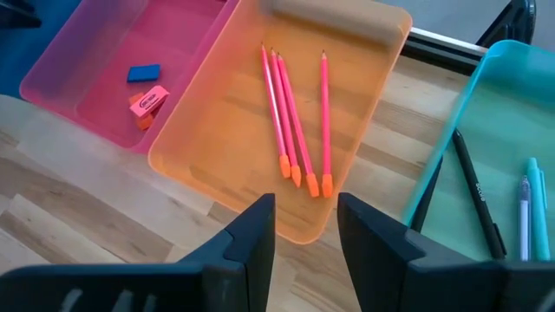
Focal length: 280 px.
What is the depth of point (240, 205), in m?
0.320
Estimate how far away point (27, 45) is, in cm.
43.7
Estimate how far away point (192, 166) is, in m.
0.343
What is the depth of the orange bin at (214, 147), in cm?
31.4
